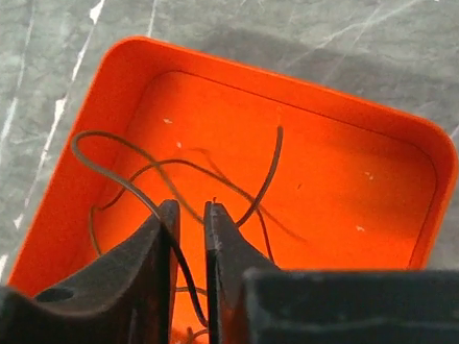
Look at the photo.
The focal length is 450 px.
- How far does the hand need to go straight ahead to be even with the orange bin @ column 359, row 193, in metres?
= 0.063
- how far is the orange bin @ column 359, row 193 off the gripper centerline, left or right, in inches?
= 3.5 to the right
